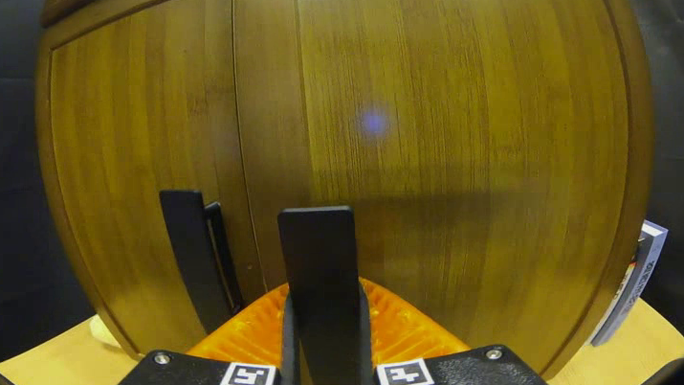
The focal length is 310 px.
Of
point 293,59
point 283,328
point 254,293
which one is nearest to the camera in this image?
point 283,328

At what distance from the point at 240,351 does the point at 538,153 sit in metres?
0.170

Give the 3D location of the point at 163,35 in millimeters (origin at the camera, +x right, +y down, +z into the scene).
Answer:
(-112, -106, 143)

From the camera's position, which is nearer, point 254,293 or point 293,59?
point 293,59

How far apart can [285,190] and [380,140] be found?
55 millimetres

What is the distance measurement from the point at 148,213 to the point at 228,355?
5.67 inches

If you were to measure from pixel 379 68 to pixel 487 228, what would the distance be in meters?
0.113

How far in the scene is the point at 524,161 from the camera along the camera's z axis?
0.470ft

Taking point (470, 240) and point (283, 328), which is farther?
point (470, 240)

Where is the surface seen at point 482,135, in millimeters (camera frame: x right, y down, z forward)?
(72, -30, 141)

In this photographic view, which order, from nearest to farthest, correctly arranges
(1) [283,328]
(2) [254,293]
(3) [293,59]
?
(1) [283,328]
(3) [293,59]
(2) [254,293]

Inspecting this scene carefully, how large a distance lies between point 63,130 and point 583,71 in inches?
14.51

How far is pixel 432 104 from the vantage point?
13.8 centimetres

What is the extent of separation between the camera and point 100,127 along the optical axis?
165mm

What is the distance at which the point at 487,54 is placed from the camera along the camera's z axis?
0.419 ft

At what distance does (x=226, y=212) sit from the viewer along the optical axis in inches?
6.41

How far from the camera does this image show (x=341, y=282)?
0.419ft

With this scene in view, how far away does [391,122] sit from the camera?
14.2 cm

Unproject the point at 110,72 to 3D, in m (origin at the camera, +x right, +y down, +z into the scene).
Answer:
(-0.161, -0.087, 0.152)

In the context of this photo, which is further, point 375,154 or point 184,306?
point 184,306

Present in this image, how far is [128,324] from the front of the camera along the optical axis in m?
0.227

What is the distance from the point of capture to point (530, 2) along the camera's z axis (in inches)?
4.54

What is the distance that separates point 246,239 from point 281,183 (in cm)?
4.4
